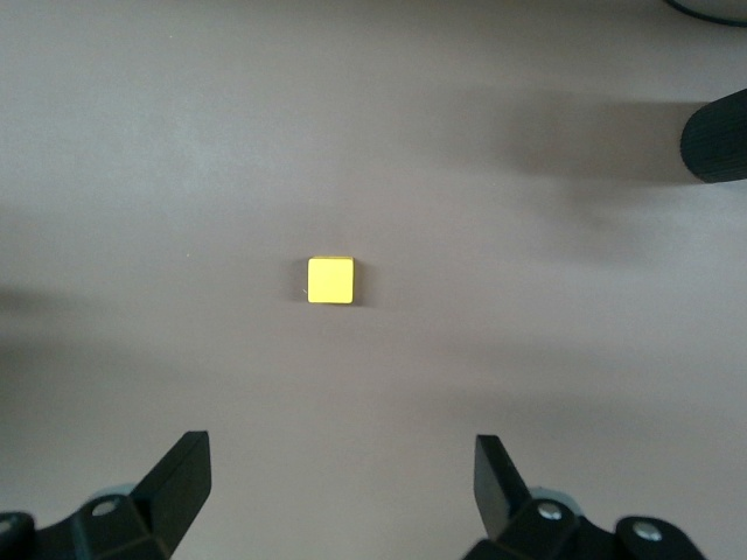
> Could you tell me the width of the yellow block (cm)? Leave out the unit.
4.9
